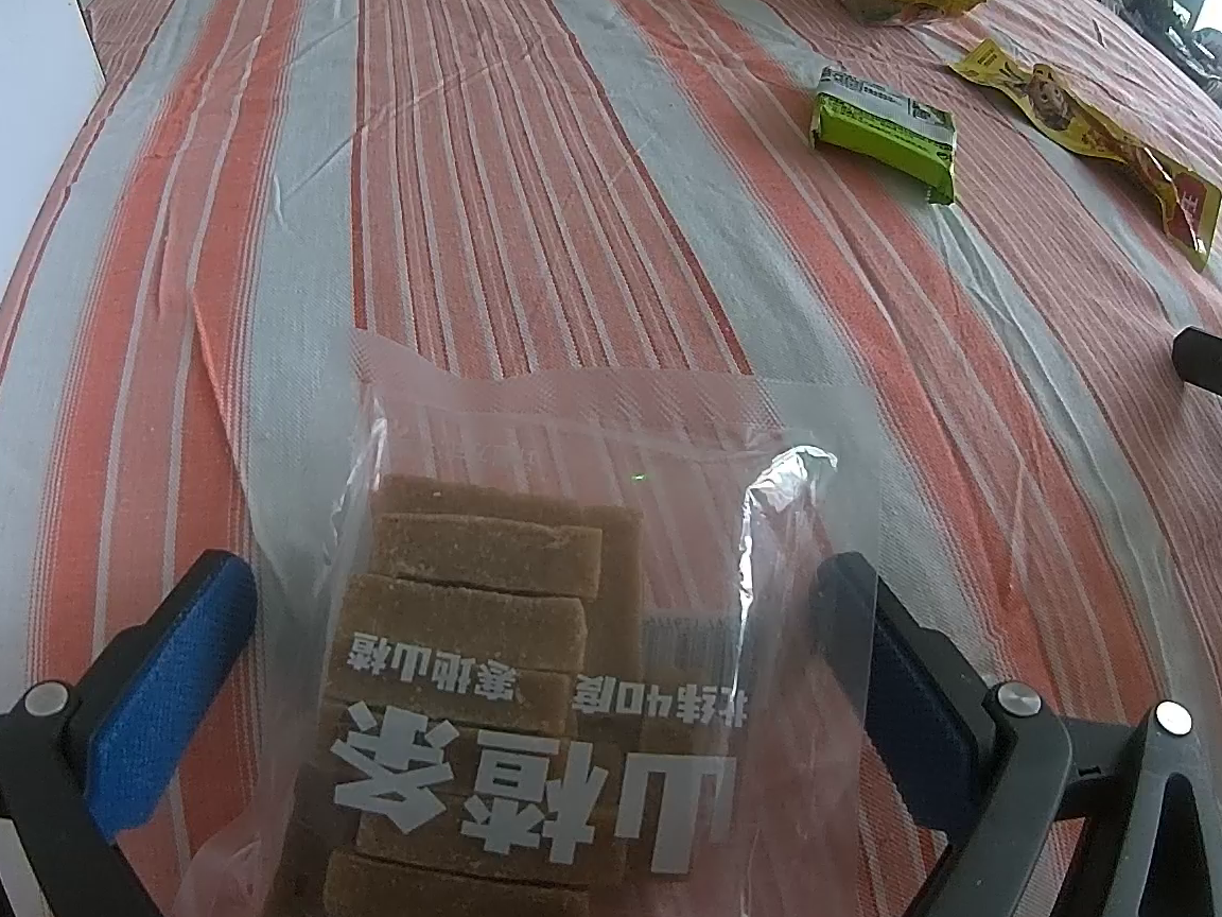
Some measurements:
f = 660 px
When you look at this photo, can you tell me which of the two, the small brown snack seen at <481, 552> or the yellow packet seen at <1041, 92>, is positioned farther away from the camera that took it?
the yellow packet
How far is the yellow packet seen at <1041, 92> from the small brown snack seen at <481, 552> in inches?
12.6 inches
